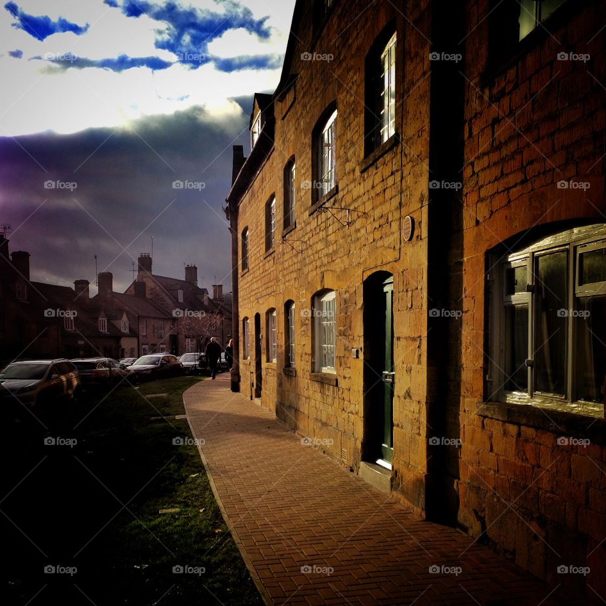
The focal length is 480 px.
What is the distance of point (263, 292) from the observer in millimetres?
14870

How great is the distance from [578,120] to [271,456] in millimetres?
6829

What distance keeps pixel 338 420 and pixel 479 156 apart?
489 cm

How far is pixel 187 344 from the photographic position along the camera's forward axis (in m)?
63.3

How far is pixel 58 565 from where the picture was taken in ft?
14.1

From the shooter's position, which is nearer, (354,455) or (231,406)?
(354,455)

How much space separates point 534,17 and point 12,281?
43.8 metres

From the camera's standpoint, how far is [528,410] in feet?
13.7

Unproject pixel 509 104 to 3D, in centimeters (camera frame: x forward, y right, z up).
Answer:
(450, 196, 188)

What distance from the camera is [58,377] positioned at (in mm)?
15472

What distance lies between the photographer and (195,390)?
2108 cm

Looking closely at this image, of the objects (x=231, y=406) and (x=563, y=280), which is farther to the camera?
(x=231, y=406)

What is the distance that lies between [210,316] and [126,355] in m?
13.9

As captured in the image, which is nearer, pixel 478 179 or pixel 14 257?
pixel 478 179

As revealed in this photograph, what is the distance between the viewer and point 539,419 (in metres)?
4.04

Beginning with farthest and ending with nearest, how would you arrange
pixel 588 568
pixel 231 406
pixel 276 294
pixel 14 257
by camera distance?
pixel 14 257 → pixel 231 406 → pixel 276 294 → pixel 588 568

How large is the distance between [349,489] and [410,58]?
572 cm

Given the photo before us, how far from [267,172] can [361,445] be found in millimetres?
9593

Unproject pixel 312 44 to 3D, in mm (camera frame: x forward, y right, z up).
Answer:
(9841, 199, 5356)

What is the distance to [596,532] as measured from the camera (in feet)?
11.5

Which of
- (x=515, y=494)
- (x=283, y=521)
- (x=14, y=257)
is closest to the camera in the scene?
(x=515, y=494)

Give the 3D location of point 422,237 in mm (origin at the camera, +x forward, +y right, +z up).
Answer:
(5540, 1391, 763)

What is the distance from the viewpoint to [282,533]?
16.5 ft
